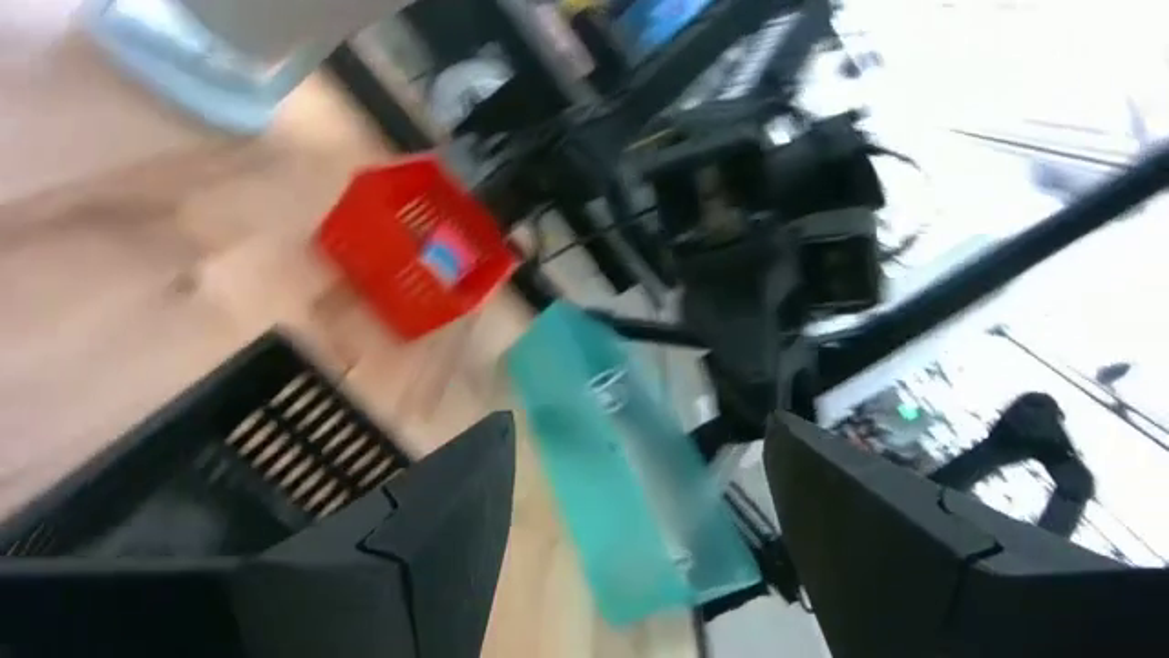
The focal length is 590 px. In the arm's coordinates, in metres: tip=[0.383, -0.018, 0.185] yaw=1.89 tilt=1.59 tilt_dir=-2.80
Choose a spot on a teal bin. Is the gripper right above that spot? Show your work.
Teal bin: at (663, 554)
Going straight down, the gripper lands: below the picture
Gap right in the picture ≈ 0.183 m
Gap up in the picture ≈ 0.218 m
Picture right, in the arm's axes = (cos(yaw), sin(yaw)) = (cos(1.89), sin(1.89)) = (-0.314, 0.949)
Picture up, in the arm's axes = (-sin(yaw), cos(yaw)) = (-0.949, -0.314)
Move = gap right · picture right + gap up · picture up = 0.183 · (-0.314, 0.949) + 0.218 · (-0.949, -0.314) = (-0.264, 0.105) m
New position = tip + move = (0.383, -0.018) + (-0.264, 0.105) = (0.119, 0.087) m
Length of the move = √((-0.264)² + 0.105²) = 0.284 m
Lined up (within 0.02 m)? 0.284 ≥ 0.02, so no
